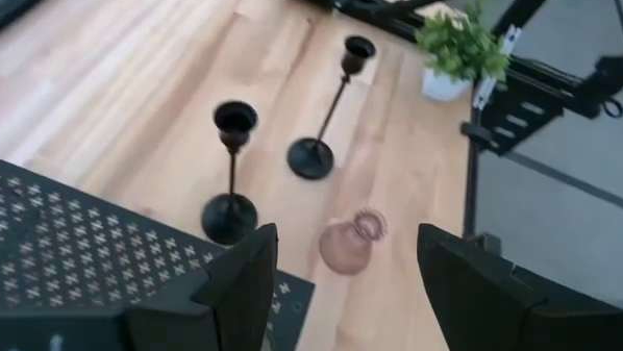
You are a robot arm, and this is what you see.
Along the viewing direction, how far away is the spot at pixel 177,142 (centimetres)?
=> approx. 46.7 centimetres
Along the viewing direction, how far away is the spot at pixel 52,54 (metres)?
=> approx. 0.492 metres
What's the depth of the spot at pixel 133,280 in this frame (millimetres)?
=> approx. 251 millimetres
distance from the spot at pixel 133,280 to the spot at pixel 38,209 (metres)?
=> approx. 0.094 metres
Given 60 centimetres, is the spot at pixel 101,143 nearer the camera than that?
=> yep
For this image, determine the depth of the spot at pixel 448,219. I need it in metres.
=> approx. 0.500 metres
